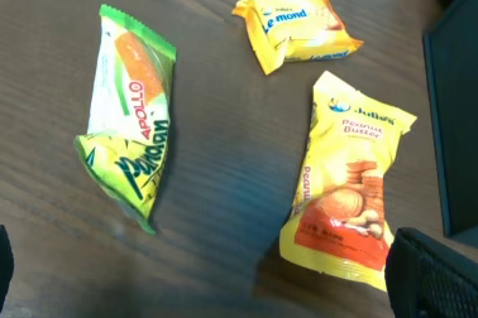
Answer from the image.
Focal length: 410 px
- What horizontal direction, left or right, takes the yellow packet at (335, 232) to the green packet at (122, 147) in this picture?
- left
- Assuming the yellow packet at (335, 232) stays put, should the green packet at (122, 147) be carried down or up in the picture to reach it?
- down
